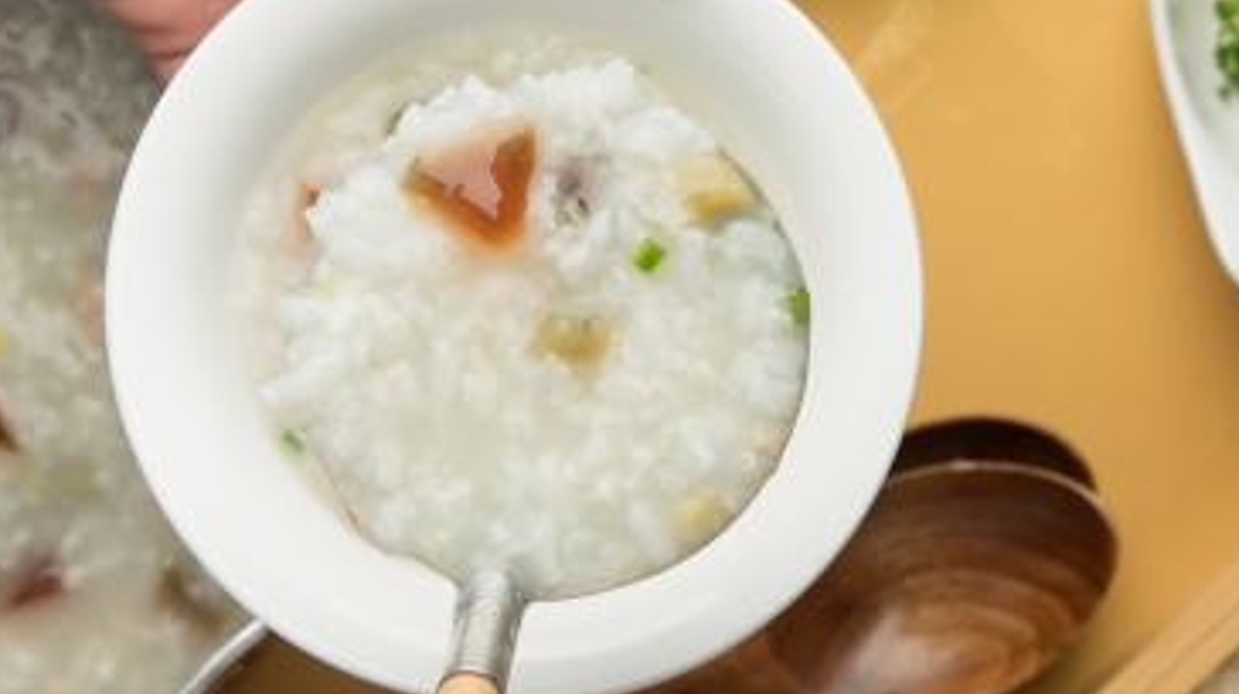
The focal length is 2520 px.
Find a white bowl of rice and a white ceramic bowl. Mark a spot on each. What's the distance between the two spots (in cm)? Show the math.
White bowl of rice: pixel (662, 263), depth ~ 37.8 cm
White ceramic bowl: pixel (382, 25), depth ~ 37.3 cm
Offset in the image plane ~ 5.5 cm
Depth offset = 37.8 - 37.3 = 0.5 cm
Total distance = sqrt(offset in the image plane**2 + depth offset**2) = sqrt(5.5**2 + 0.5**2) = 5.5 cm
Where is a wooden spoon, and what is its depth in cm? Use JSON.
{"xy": [835, 651], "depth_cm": 51.5}
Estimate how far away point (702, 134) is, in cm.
37.9
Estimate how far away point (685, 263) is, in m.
0.380
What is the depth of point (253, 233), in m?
0.374
